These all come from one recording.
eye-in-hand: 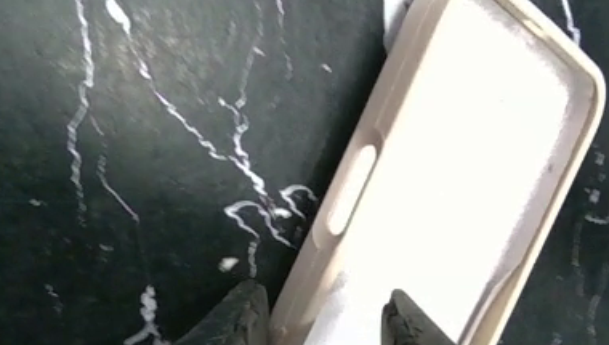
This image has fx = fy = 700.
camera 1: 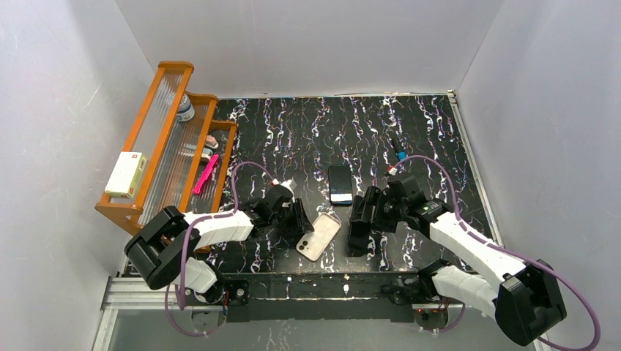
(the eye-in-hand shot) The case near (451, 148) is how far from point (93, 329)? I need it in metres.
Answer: About 0.09 m.
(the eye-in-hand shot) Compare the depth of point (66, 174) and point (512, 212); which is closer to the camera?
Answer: Point (66, 174).
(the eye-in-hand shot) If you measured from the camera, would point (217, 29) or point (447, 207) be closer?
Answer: Point (217, 29).
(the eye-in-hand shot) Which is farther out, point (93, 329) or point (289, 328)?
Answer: Point (289, 328).
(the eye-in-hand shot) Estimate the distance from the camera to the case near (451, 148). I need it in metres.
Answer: About 0.17 m.
